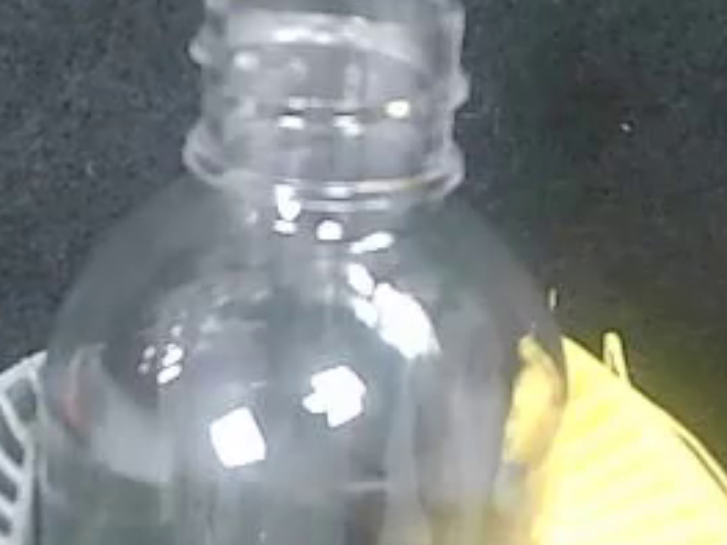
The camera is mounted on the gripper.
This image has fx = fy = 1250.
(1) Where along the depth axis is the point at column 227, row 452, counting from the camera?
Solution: 0.093 meters
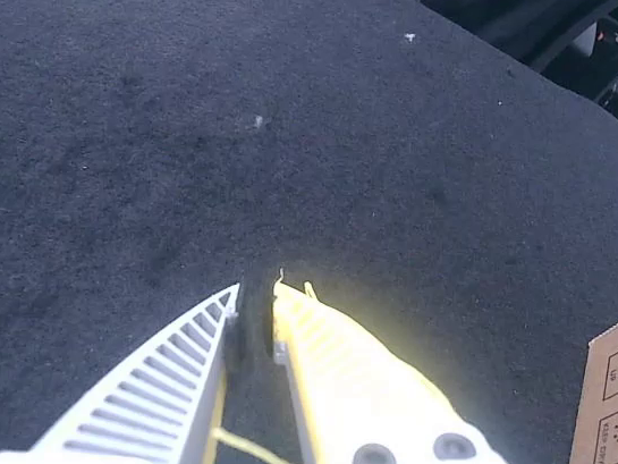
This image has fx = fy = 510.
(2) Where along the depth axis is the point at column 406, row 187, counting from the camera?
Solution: 0.263 meters
